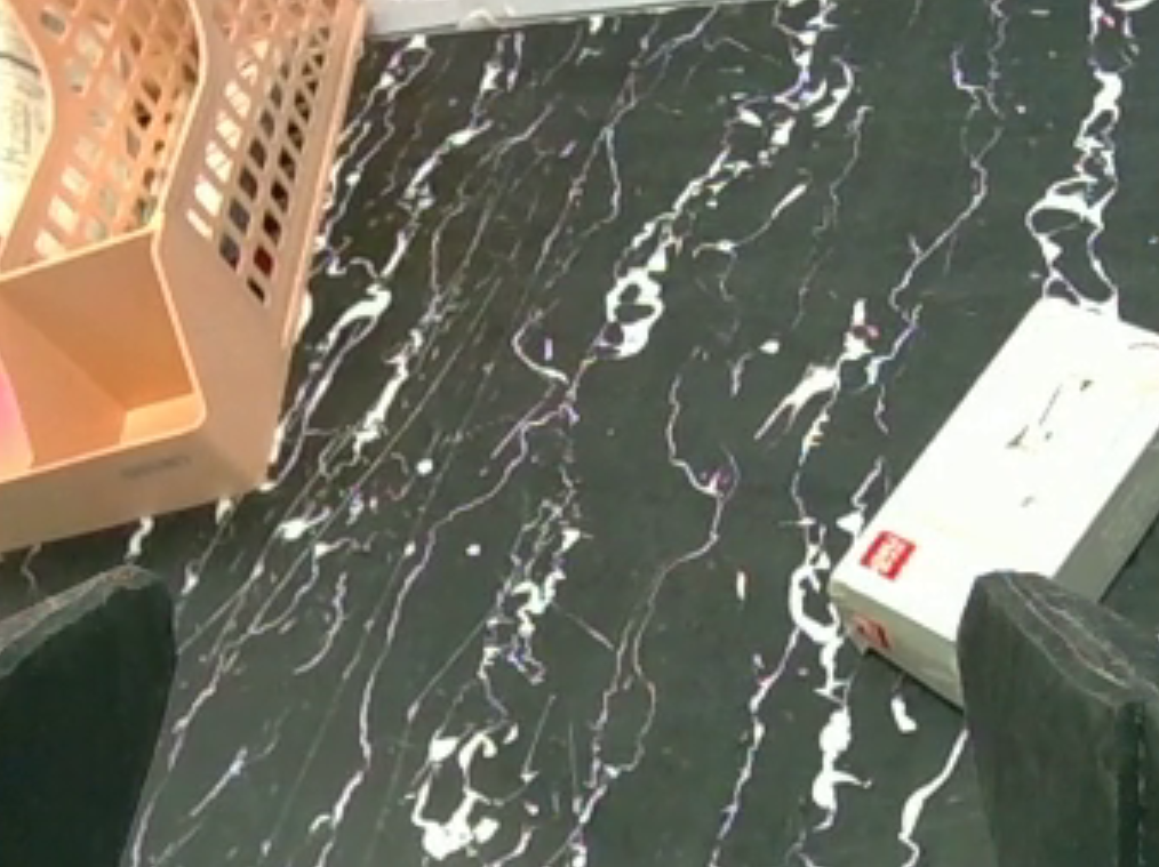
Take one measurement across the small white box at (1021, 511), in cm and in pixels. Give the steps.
Physical size ≈ 11.5 cm
Endpoints: (905, 665), (1153, 337)
Apparent size = √((1153 - 905)² + (665 - 337)²) = 411 px
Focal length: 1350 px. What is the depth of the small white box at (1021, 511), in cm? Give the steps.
Depth = focal length × physical size / apparent size = 1350 × 11.5 / 411 = 37.8 cm
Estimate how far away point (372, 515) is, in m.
0.50
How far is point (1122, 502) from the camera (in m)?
0.36
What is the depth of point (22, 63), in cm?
65.5
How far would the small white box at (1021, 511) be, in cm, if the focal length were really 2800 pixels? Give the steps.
Depth = focal length × physical size / apparent size = 2800 × 11.5 / 411 = 78.3 cm
